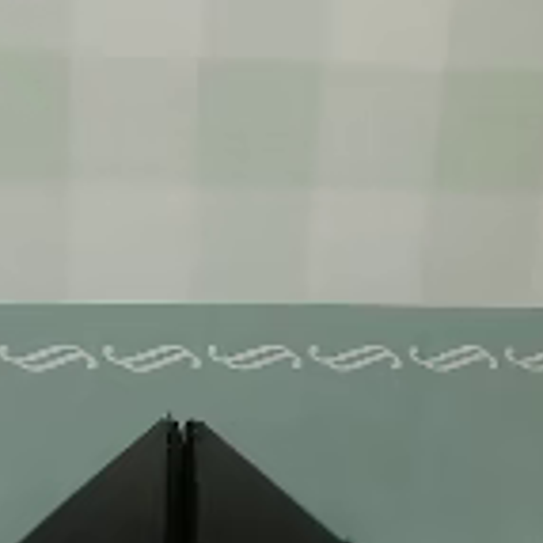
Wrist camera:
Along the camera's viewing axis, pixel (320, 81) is 29.2 cm out.
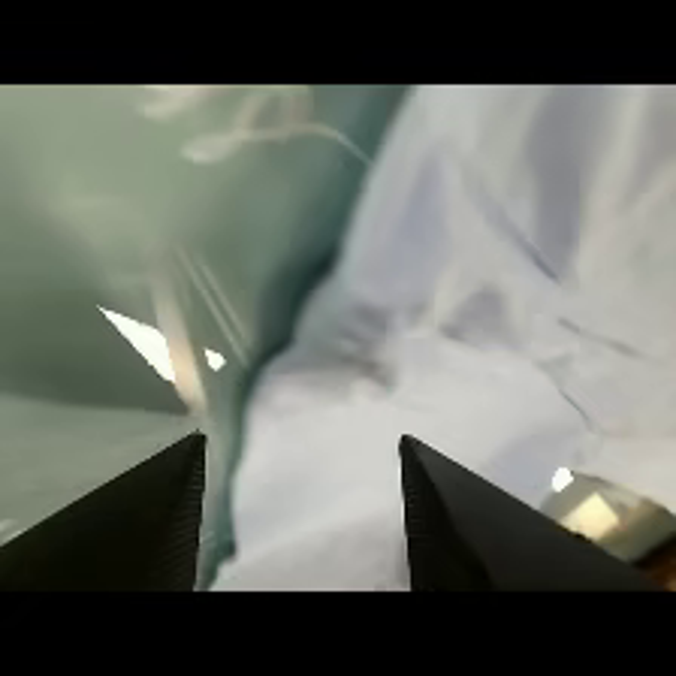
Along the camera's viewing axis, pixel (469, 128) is 15.2 cm out.
